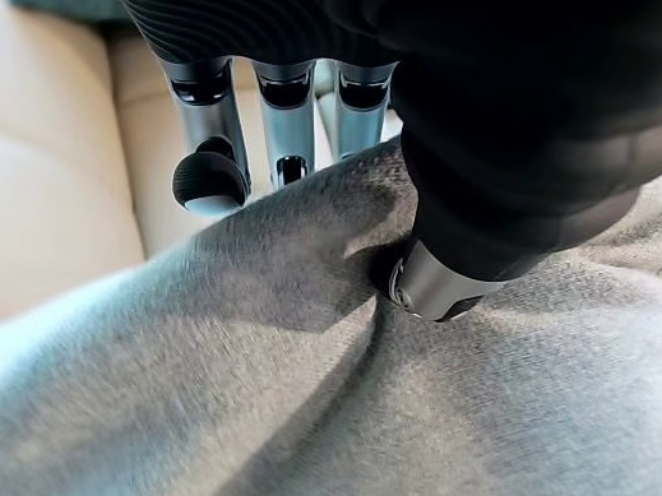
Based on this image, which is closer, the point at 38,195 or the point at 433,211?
the point at 433,211

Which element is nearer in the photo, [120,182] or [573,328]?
[573,328]

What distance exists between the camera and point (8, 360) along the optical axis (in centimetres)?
9.1

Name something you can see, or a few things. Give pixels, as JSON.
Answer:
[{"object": "grey cloth", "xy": [351, 421]}]

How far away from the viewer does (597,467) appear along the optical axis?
92 mm

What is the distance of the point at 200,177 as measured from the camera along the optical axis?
0.366ft

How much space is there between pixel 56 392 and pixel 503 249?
0.100 meters

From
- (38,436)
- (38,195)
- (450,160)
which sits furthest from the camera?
(38,195)

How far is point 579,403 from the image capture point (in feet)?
0.321

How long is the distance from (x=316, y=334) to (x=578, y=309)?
0.069 m

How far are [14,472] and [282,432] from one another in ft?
0.212

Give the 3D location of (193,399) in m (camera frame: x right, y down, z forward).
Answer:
(-0.033, 0.036, 0.092)

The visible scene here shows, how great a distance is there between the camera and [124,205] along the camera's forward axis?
20.71 inches

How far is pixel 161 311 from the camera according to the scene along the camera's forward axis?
8.8cm

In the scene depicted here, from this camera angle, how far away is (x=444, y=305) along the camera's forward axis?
8.9 centimetres

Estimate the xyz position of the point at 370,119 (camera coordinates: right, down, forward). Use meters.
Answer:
(0.013, -0.044, 0.138)

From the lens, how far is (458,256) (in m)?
0.074
